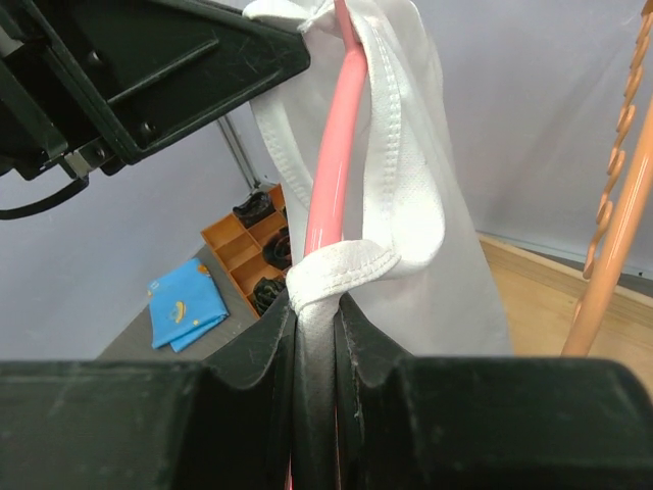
what is distance of the point at (191, 255) to the camera
Answer in inches. A rough figure will do.
40 in.
Where along the depth axis is the point at (594, 156), counting from the camera, in inches? A rough figure will do.
23 in.
In this image, which is closer: the point at (478, 362) or the point at (169, 322)?
The point at (478, 362).
